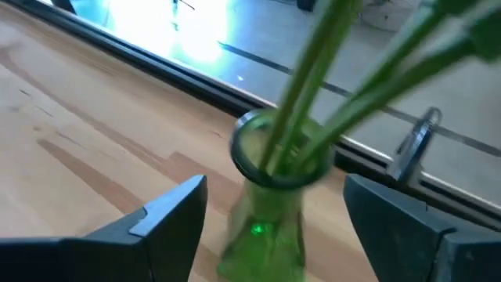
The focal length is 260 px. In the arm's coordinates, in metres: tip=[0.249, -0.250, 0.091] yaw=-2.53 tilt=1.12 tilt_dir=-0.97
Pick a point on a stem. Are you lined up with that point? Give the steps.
Stem: pixel (358, 108)
Where the gripper would land if lowered straight down: (280, 184)
Offset right in the picture ≈ 0.021 m
Offset up in the picture ≈ 0.001 m
Picture right, in the arm's axes = (cos(yaw), sin(yaw)) = (cos(-2.53), sin(-2.53)) = (-0.819, -0.574)
Picture up, in the arm's axes = (-sin(yaw), cos(yaw)) = (0.574, -0.819)
Move = offset right × picture right + offset up × picture up = 0.021 × (-0.819, -0.574) + 0.001 × (0.574, -0.819) = (-0.017, -0.013) m
Target = tip + move = (0.249, -0.250) + (-0.017, -0.013) = (0.232, -0.263) m
Distance to move = √((-0.017)² + (-0.013)²) = 0.021 m
Lined up (within 0.02 m)? 0.021 ≥ 0.02, so no
